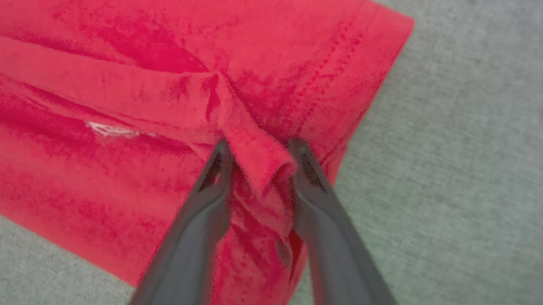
what depth is point (490, 195) at
Answer in cm. 10.9
Along the viewing direction, how far away is point (229, 279) in cm? 11.0
So how far is point (144, 258) from point (490, 195) in cm? 12.5
What is the true 3D distance from point (108, 256) to point (399, 5) in cm? 14.4
Less than 8 centimeters between the lens and point (162, 32)? nope
